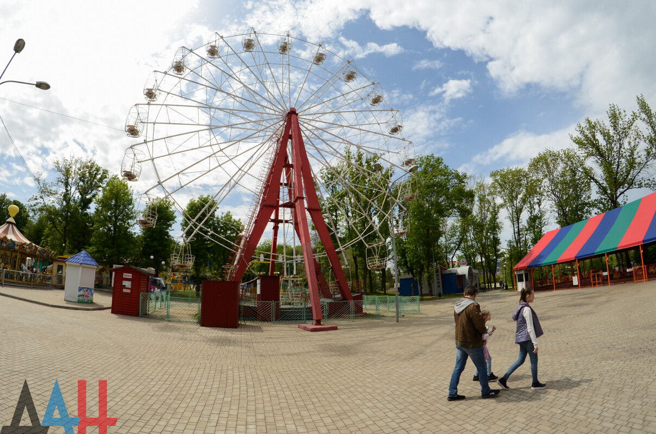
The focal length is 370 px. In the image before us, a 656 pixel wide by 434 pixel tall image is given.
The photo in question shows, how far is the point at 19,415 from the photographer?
496 cm

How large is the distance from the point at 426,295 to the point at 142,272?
128ft

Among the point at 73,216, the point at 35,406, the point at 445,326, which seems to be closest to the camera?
the point at 35,406

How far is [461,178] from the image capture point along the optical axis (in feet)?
140

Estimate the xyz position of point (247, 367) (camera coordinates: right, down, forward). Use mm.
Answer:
(-1915, 3603, 8727)

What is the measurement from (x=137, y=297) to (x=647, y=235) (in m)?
29.3

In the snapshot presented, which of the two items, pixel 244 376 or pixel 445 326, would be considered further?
pixel 445 326

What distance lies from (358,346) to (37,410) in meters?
8.59

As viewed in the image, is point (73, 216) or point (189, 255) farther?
point (73, 216)

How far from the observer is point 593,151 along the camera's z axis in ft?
113

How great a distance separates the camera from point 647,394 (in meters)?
5.68

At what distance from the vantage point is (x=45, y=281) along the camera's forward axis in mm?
27891

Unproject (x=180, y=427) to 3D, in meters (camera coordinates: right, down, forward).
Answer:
(-2.04, 2.92, 5.05)

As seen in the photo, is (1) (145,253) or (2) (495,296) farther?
(1) (145,253)

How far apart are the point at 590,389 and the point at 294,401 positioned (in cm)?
503

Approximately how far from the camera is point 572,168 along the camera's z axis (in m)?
37.1

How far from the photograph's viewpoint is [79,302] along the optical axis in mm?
19844

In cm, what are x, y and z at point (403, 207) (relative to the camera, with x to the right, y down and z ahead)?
(527, -66, 2541)

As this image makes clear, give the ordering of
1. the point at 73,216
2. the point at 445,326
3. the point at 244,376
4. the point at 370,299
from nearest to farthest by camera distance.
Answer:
the point at 244,376
the point at 445,326
the point at 370,299
the point at 73,216

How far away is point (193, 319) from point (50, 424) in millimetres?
13469

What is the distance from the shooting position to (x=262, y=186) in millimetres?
23250

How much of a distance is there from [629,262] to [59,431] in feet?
138

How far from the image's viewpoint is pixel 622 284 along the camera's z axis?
2356cm
